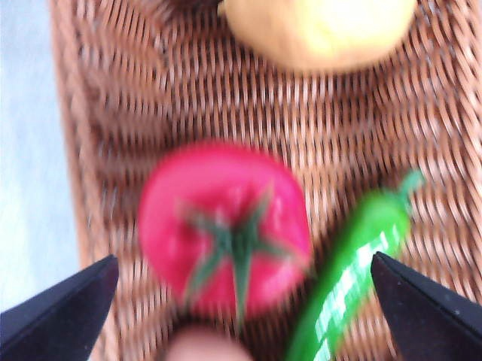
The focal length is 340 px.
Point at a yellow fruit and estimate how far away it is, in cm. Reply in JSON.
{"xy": [320, 30], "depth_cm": 15.7}
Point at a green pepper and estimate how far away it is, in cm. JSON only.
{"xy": [354, 274], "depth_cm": 18.6}
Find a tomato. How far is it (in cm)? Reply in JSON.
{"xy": [226, 229], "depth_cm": 14.4}
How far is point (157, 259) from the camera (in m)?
0.150
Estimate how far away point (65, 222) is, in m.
0.225
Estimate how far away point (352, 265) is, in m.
0.186
